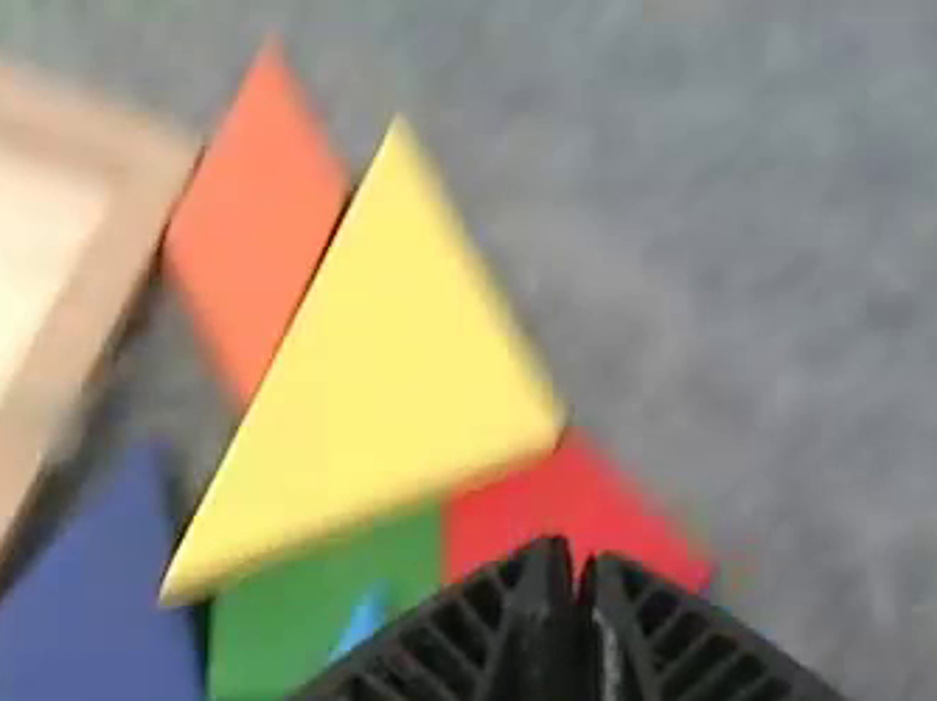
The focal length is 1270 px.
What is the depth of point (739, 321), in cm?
25.7
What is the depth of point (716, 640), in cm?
11.0
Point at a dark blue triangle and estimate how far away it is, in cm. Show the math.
Location: (82, 640)
Endpoints: (31, 559), (204, 693)
Size in the image = √((204 - 31)² + (693 - 559)²) = 219 px
Physical size ≈ 3.2 cm
Depth = focal length × physical size / size in the image = 1270 × 3.2 / 219 = 18.6 cm
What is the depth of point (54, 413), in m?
0.202
